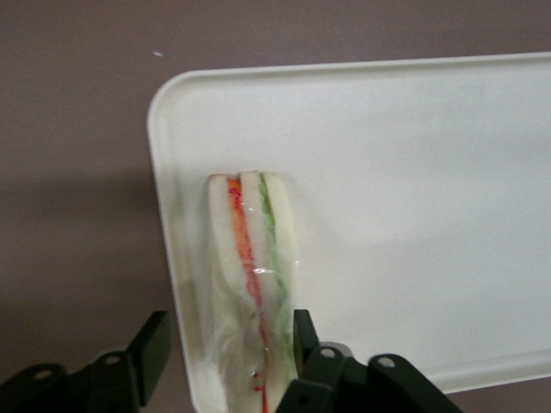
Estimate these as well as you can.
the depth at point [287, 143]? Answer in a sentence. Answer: The camera is 233 mm from point [287, 143].
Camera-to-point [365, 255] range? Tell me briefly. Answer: About 258 mm.
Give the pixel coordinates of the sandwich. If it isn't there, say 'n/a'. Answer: [250, 259]
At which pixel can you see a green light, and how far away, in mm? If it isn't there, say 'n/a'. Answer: n/a
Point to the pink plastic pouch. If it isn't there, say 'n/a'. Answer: n/a
